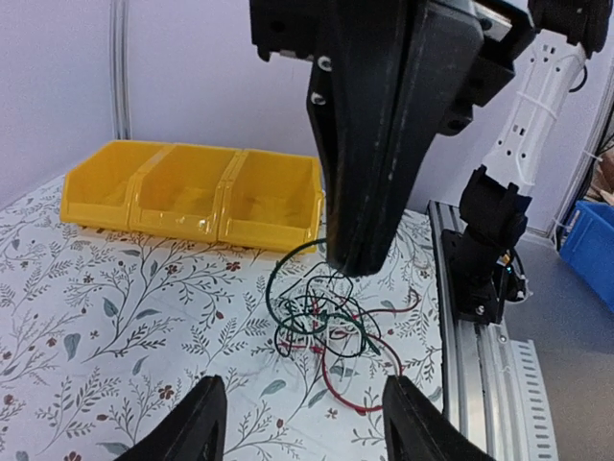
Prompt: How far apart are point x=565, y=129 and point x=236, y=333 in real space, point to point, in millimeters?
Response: approximately 655 millimeters

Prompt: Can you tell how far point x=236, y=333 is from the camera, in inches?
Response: approximately 12.0 inches

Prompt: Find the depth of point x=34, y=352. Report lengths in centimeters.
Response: approximately 23.0 centimeters

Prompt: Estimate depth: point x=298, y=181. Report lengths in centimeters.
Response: approximately 51.6 centimeters

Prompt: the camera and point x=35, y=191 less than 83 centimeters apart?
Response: yes

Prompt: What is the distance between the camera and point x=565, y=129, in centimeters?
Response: approximately 46.8 centimeters

